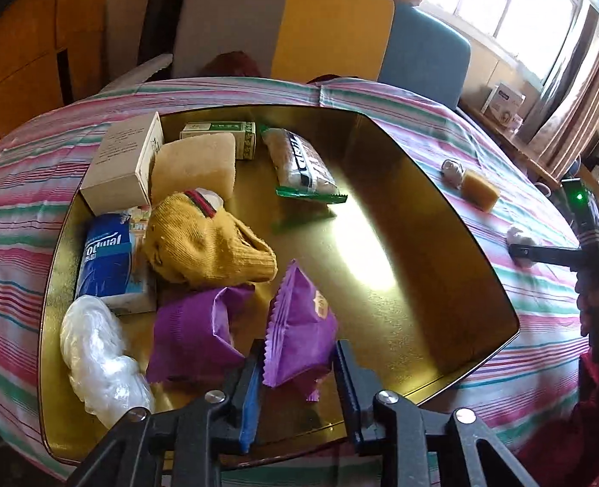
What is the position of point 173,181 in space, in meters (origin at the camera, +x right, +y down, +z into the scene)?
(-0.091, -0.047, 0.174)

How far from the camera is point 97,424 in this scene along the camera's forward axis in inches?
3.46

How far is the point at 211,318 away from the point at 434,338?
0.511 ft

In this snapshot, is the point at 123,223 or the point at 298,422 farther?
the point at 123,223

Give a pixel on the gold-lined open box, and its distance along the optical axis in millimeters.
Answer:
[413,216], 225 millimeters

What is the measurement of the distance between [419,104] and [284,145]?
38.3 centimetres

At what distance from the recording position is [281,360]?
3.73 inches

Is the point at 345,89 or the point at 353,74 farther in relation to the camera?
the point at 353,74

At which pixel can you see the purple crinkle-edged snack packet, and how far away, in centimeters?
[300,331], 10.3 centimeters

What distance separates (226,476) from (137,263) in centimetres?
13.2

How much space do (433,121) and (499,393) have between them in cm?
48.1

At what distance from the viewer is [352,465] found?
10.7 cm

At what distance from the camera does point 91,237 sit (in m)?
0.139

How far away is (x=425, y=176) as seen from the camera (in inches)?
8.09

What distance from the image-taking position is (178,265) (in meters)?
0.118

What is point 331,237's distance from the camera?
214 millimetres

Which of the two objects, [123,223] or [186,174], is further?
[186,174]

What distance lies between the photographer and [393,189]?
24.6 centimetres

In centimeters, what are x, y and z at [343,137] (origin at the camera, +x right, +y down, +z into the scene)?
(5.1, -12.6, 29.0)
